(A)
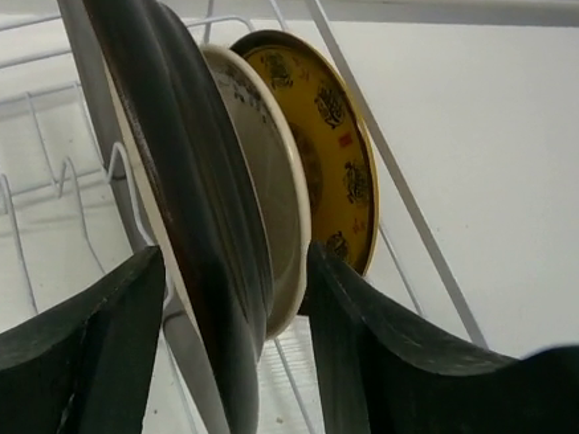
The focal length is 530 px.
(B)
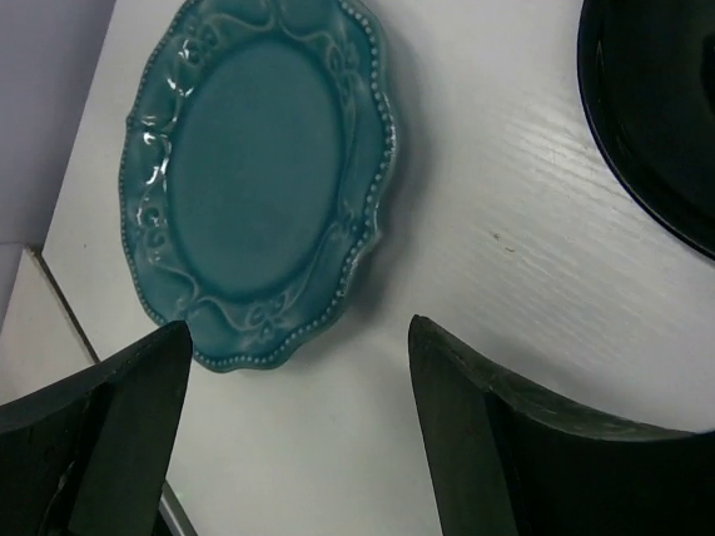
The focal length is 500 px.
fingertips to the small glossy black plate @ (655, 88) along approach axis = 49mm
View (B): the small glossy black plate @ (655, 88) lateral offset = right: 104mm
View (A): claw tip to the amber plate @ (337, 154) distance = 109mm
